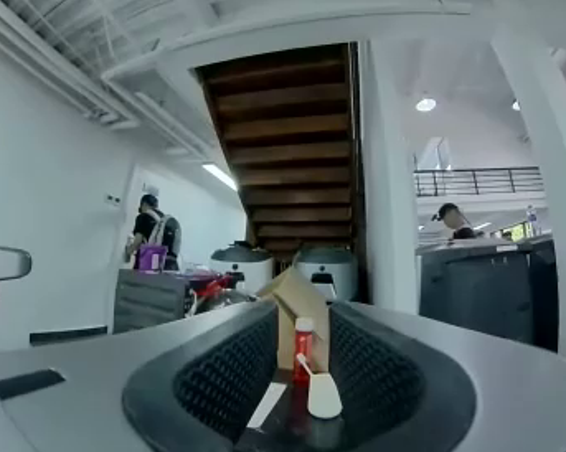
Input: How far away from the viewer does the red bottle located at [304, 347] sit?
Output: 0.8 m.
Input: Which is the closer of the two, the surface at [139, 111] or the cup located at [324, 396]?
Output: The cup located at [324, 396].
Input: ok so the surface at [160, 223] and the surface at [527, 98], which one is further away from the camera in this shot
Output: The surface at [160, 223].
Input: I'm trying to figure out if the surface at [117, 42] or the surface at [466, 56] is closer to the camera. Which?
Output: The surface at [117, 42].
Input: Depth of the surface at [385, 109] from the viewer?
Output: 1.2 m.
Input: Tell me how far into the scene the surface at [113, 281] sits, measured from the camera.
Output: 2.6 m.
